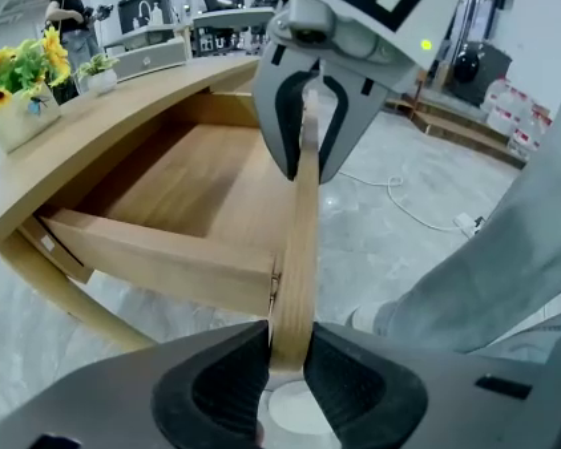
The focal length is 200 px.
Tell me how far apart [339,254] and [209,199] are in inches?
19.25

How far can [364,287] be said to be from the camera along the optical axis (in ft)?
1.733

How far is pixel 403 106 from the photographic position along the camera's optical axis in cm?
168.5

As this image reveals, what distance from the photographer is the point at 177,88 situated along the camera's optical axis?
8.87 inches

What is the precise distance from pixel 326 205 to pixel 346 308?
15.58 inches

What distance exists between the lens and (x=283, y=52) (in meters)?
0.114

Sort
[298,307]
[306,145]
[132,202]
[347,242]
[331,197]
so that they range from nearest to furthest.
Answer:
[298,307] → [306,145] → [132,202] → [347,242] → [331,197]

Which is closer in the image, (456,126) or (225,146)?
(225,146)

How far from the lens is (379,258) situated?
59.1 centimetres

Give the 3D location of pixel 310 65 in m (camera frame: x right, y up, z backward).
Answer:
(0.020, 0.108, -0.115)

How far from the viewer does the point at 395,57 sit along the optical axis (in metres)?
0.093

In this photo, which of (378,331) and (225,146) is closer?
(225,146)

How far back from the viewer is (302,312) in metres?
0.094

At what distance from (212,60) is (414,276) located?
933 millimetres

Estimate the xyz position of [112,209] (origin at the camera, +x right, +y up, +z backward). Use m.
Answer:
(-0.189, 0.017, -0.187)

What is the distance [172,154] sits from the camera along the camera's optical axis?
250 millimetres

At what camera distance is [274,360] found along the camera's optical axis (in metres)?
0.084

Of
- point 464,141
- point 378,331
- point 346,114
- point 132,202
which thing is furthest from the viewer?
point 464,141

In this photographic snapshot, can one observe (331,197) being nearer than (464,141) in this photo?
Yes

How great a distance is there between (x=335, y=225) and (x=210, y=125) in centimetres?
51.1

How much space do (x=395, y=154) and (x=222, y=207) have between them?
3.960ft

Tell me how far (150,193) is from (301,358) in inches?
8.73

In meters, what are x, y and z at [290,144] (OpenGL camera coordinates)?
(0.008, 0.067, -0.160)
